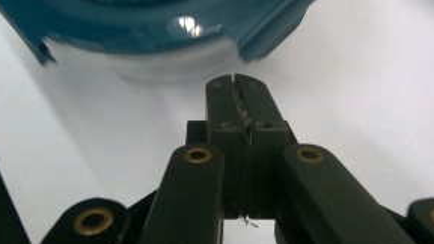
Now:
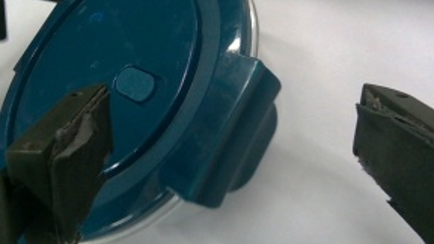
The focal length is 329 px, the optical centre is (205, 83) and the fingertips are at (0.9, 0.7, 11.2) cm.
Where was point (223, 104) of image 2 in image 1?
out of view
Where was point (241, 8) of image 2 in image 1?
out of view
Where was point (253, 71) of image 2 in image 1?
out of view
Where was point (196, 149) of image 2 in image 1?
[260, 2]
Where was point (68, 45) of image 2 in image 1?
out of view
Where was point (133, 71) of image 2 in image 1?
out of view
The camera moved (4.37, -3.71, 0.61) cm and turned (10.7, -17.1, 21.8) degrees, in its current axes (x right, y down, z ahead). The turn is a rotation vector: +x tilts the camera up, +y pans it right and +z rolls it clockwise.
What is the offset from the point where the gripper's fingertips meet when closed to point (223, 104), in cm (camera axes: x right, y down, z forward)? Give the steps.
Match in image 1: out of view, so can't triangulate
Depth ≈ 10.7 cm
Right of the camera = (x - centre x) * depth / focal length = (223 - 205) * 10.7 / 329 = 0.6 cm
Down from the camera = (y - centre y) * depth / focal length = (104 - 83) * 10.7 / 329 = 0.7 cm
Offset = (right, down, depth) - fingertips = (0.6, 0.7, 10.7) - (0.9, 0.7, 11.2) = (-0.3, 0.0, -0.5) cm
Between the fingers? yes
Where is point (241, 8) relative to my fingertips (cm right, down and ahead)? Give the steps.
Match in image 1: out of view, so can't triangulate
Depth ≈ 12.1 cm
Right of the camera = (x - centre x) * depth / focal length = (241 - 205) * 12.1 / 329 = 1.3 cm
Down from the camera = (y - centre y) * depth / focal length = (8 - 83) * 12.1 / 329 = -2.8 cm
Offset = (right, down, depth) - fingertips = (1.3, -2.8, 12.1) - (0.9, 0.7, 11.2) = (0.4, -3.5, 0.9) cm
Between the fingers? no
